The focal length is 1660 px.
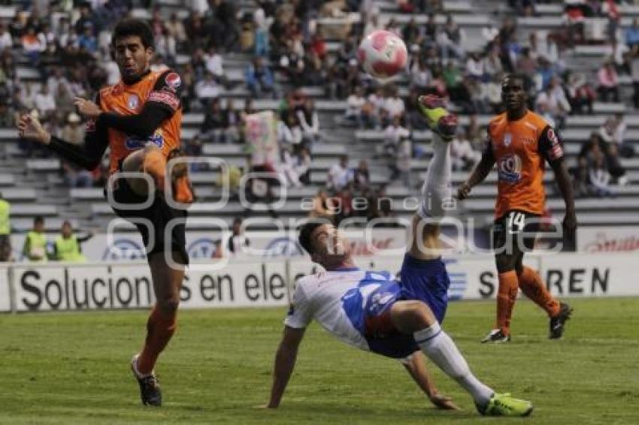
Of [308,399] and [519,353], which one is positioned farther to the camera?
[519,353]

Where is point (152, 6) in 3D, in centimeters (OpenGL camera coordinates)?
(-423, 522, -4203)

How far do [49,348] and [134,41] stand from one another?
709 cm

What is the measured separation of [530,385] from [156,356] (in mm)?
3250

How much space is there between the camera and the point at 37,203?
37.3m

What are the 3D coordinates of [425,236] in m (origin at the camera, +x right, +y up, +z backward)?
(0.75, -0.17, -11.74)

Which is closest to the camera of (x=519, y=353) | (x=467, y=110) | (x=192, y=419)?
(x=192, y=419)

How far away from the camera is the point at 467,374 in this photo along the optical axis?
11258 millimetres

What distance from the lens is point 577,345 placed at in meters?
18.5

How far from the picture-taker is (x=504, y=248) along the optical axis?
19406mm

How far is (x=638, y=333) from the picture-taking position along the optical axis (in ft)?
67.8

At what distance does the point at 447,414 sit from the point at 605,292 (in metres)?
21.4

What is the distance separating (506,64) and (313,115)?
7380 mm

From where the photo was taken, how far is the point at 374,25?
44312 mm

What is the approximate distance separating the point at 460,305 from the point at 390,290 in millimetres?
17615

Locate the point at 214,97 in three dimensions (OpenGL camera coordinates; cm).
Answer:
(-257, 283, -4069)

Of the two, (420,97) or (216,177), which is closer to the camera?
(420,97)

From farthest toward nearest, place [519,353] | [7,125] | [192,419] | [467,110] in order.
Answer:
[467,110] > [7,125] > [519,353] > [192,419]

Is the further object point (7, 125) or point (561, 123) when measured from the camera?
point (561, 123)

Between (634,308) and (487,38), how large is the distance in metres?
21.2

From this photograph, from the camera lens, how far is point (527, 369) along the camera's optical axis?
1546cm

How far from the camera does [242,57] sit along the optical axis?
43156 millimetres

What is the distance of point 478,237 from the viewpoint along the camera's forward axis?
131 feet
